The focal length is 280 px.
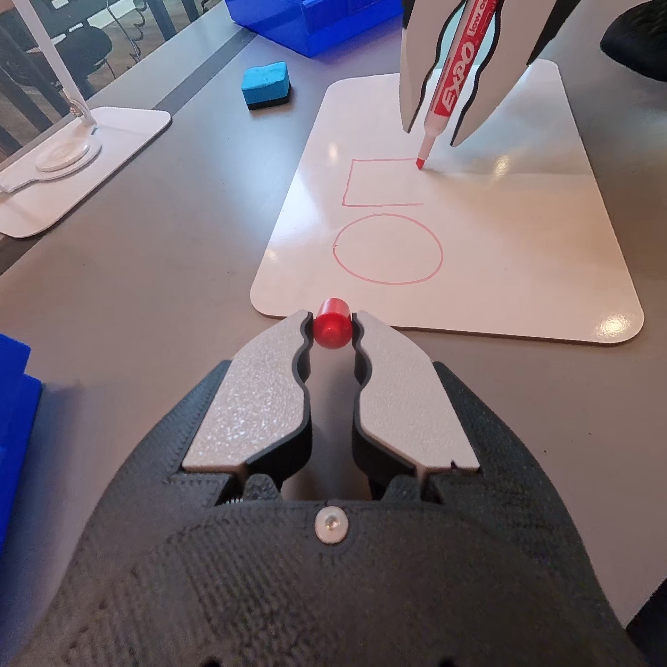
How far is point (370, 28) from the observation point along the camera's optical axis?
15.23 inches

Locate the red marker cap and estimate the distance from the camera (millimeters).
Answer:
[332,324], 122 millimeters

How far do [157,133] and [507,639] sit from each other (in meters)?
0.473

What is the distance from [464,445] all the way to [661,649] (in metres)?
0.108

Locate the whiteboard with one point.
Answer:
(505, 252)

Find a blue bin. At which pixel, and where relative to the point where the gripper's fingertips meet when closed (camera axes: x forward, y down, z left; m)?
(314, 25), offset (0.197, -0.367, 0.023)

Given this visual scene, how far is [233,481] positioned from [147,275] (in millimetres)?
222

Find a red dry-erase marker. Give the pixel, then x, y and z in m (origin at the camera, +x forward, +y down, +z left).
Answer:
[454, 79], at (0.182, -0.165, -0.079)

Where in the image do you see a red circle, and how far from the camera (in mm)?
[388, 249], 199 mm

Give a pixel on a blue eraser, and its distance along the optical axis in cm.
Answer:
(266, 84), 31.1 cm

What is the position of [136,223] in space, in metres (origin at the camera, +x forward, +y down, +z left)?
(0.260, -0.102, 0.183)

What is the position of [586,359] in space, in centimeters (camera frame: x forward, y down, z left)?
(14.6, 1.3, -13.2)

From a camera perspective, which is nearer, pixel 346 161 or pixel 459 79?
pixel 459 79

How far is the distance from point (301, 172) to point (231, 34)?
16.74 inches

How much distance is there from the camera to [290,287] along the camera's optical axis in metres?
0.197

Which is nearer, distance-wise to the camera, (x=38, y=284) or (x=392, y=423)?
(x=392, y=423)

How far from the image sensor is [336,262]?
0.659ft

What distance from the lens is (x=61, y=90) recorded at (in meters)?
1.759

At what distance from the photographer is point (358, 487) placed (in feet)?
0.441

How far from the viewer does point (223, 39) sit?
45.8 centimetres

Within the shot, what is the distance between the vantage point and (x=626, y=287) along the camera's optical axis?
16.0 centimetres

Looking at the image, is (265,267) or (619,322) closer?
(619,322)

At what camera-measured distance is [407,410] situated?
7.7 cm
